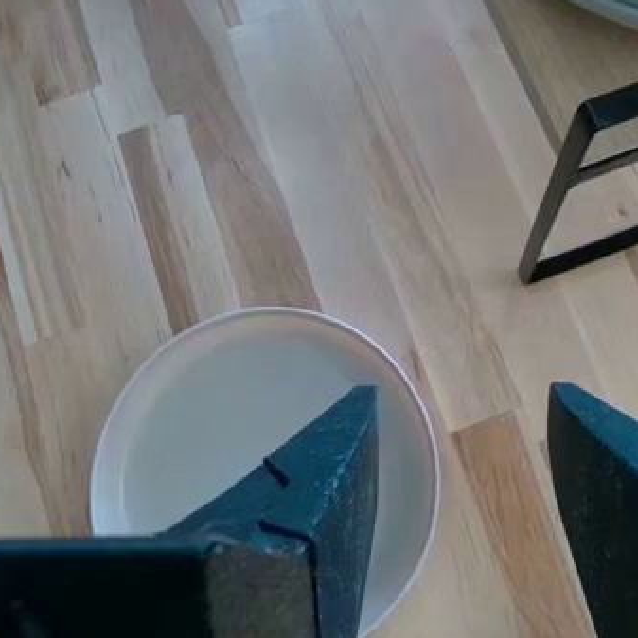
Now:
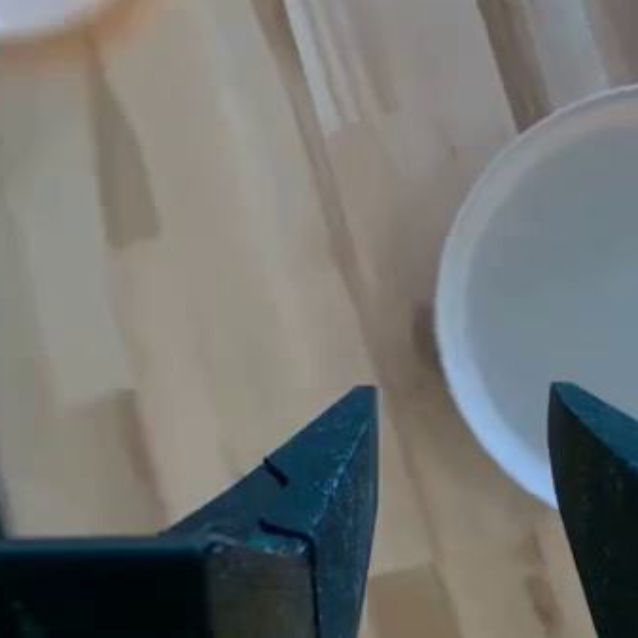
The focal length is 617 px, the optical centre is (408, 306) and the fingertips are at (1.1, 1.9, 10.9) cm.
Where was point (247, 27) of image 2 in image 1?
out of view
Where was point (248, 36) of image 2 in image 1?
out of view
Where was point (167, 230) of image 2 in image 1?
out of view
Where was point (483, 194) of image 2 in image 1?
[139, 390]
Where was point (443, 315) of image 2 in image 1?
[99, 494]
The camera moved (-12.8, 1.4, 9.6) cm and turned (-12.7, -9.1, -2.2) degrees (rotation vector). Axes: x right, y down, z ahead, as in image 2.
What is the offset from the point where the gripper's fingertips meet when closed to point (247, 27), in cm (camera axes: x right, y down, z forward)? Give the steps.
In image 1: out of view, so can't triangulate
Depth ≈ 30.4 cm
Right of the camera ≈ -8.0 cm
Down from the camera ≈ -13.9 cm
Offset = (right, down, depth) - fingertips = (-8.0, -13.9, 30.4) - (1.1, 1.9, 10.9) = (-9.1, -15.8, 19.5) cm
Between the fingers? no
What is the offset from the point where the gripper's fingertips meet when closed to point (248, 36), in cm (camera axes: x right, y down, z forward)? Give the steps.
In image 1: out of view, so can't triangulate
Depth ≈ 30.4 cm
Right of the camera = (x - centre x) × depth / focal length = (248 - 408) × 30.4 / 617 = -7.9 cm
Down from the camera = (y - centre y) × depth / focal length = (36 - 306) × 30.4 / 617 = -13.3 cm
Offset = (right, down, depth) - fingertips = (-7.9, -13.3, 30.4) - (1.1, 1.9, 10.9) = (-9.0, -15.2, 19.5) cm
Between the fingers? no
